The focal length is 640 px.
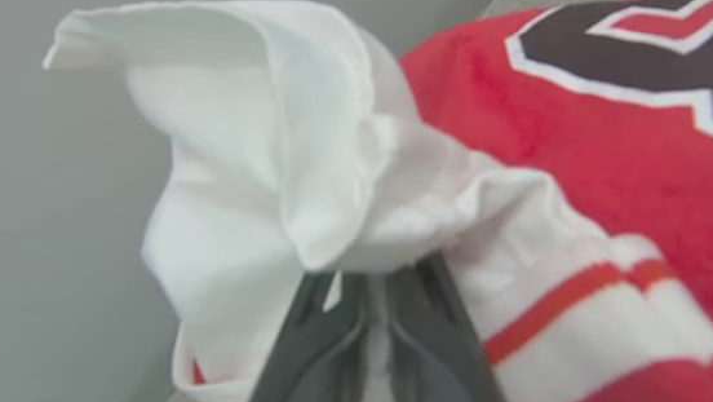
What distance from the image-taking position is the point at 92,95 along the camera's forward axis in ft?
1.459

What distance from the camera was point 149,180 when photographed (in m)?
0.513

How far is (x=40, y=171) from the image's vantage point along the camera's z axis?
45.2cm

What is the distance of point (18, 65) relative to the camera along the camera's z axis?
0.402m

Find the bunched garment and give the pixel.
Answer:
(686, 286)

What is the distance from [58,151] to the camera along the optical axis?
0.453 m

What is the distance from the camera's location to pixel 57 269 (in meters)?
0.507
